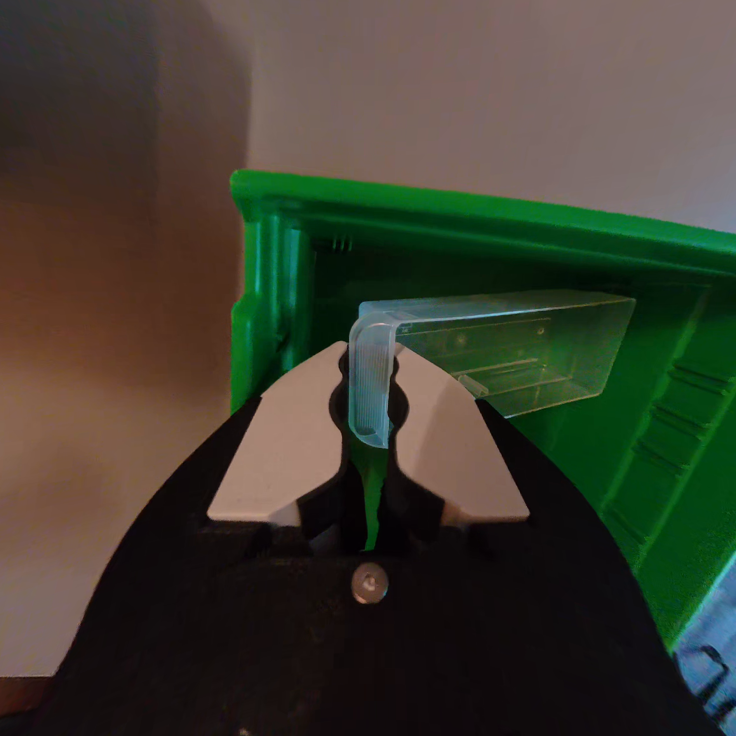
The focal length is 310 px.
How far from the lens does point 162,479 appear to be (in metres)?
0.22

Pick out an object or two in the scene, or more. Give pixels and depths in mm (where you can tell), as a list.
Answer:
- open green bin [440, 212]: 81 mm
- pale tabletop [97, 276]: 171 mm
- clear plastic drawer [521, 349]

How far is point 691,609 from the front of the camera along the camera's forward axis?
15.3cm

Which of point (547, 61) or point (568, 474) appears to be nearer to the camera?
point (547, 61)

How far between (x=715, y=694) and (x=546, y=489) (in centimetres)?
330.8

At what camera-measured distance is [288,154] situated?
159mm

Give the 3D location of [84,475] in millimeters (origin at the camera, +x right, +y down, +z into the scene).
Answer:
(-191, 72, 212)

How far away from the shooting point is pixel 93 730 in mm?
37

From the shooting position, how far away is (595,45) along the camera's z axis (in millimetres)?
153

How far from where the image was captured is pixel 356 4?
141 mm

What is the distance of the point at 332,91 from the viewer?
15.1 cm

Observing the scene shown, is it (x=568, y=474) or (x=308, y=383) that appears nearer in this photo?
(x=308, y=383)

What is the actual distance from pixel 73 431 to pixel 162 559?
0.21m

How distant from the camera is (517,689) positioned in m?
0.04

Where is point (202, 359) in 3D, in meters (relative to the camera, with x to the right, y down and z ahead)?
(-0.101, -0.005, 0.192)

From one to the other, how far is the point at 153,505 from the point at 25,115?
7.87 inches

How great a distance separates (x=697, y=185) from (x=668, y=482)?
170 millimetres

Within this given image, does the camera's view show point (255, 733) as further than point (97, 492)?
No
